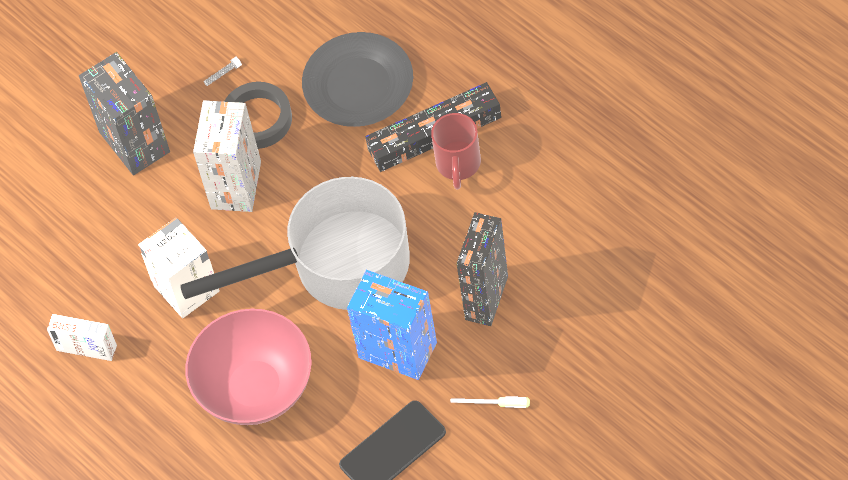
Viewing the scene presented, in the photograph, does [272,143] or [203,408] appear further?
[272,143]

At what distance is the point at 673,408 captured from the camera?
372.0 centimetres

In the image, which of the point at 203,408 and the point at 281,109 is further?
the point at 281,109

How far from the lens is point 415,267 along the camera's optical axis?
3865 millimetres

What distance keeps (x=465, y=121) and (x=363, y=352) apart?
15.18 inches

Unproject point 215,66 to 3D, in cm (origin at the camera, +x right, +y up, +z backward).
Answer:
(-31.9, 26.5, -406.5)

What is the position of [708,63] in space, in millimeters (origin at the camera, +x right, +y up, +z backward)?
(427, 265, -3993)

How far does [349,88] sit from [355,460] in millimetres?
619

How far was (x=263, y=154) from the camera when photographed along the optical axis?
398.1cm

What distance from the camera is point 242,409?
3.770 m

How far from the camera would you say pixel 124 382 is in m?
3.813

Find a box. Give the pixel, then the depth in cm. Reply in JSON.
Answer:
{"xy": [392, 324], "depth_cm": 364.7}

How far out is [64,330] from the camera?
3.785 meters

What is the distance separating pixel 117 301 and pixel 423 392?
0.478 m

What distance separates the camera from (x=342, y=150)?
3.973m

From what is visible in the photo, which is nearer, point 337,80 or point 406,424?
point 406,424

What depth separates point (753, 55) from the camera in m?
3.993

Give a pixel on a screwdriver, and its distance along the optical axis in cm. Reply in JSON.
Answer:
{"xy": [500, 401], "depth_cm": 373.2}

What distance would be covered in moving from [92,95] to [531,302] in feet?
2.322
